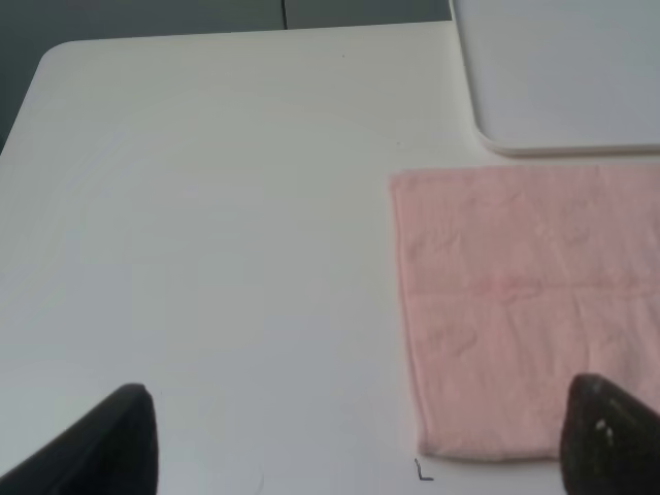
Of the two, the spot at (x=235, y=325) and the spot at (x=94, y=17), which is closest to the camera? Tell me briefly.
Closer: the spot at (x=235, y=325)
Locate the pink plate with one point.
No pink plate in view, so I can't say.
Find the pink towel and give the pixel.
(x=516, y=310)
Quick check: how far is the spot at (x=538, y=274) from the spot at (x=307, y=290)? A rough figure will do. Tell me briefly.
Just about 6 inches.
